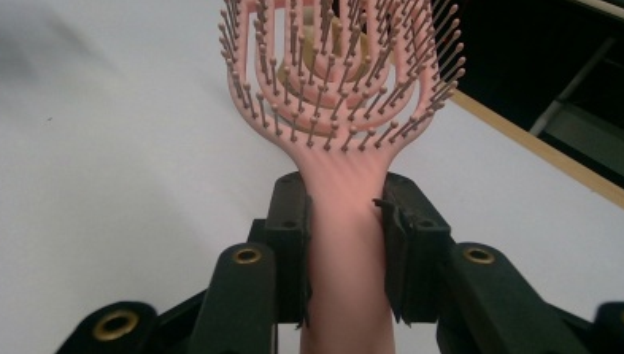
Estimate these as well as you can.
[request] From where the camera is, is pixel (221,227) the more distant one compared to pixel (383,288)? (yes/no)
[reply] Yes
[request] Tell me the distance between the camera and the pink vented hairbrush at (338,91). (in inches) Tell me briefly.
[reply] Approximately 3.8 inches.
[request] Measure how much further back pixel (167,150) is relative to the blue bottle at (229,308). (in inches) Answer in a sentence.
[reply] I don't see a blue bottle.
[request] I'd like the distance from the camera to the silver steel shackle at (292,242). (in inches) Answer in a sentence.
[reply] I can't see the silver steel shackle here.
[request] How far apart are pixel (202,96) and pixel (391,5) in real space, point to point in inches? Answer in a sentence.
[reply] My estimate is 9.3 inches.
